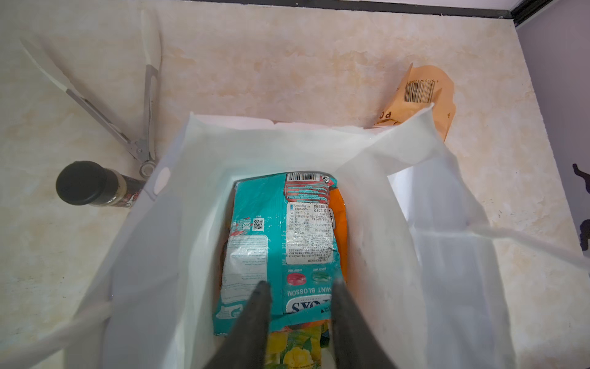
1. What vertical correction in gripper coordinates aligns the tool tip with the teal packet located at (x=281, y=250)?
Shift 6.4 cm down.
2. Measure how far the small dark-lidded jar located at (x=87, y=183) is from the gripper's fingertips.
Close to 23.4 cm.
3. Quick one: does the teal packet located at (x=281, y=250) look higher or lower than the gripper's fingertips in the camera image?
The teal packet located at (x=281, y=250) is higher in the camera image.
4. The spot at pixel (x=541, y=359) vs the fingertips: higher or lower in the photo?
The spot at pixel (x=541, y=359) is lower in the photo.
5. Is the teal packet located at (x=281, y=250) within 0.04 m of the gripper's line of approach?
No
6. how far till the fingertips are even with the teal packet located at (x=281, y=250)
Roughly 8.9 cm.
